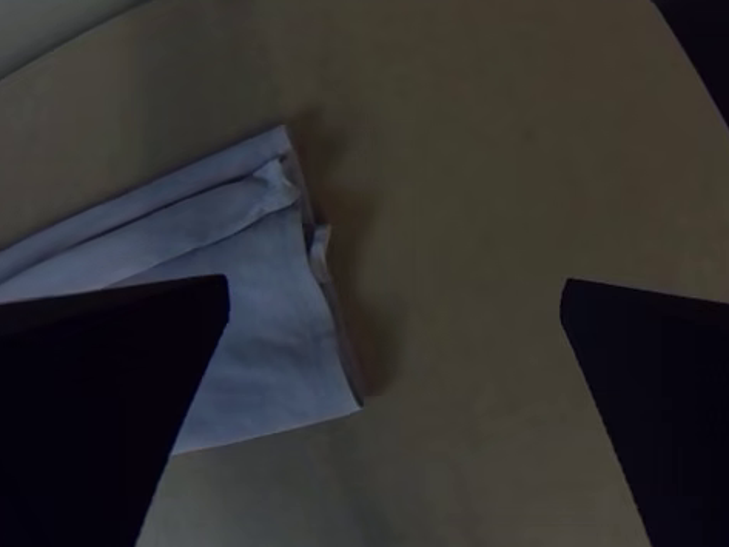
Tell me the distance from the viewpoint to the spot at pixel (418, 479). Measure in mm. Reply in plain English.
The estimated depth of the spot at pixel (418, 479) from the camera is 307 millimeters.
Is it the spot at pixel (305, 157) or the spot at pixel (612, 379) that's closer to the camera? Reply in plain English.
Of the spot at pixel (305, 157) and the spot at pixel (612, 379), nearest the camera position is the spot at pixel (612, 379).
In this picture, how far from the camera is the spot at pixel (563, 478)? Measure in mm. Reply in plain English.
Measured from the camera, the spot at pixel (563, 478) is 292 millimeters away.
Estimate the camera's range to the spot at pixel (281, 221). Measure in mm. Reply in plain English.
Seen from the camera, the spot at pixel (281, 221) lies at a depth of 340 millimeters.
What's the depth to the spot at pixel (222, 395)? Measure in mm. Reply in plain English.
The estimated depth of the spot at pixel (222, 395) from the camera is 333 millimeters.
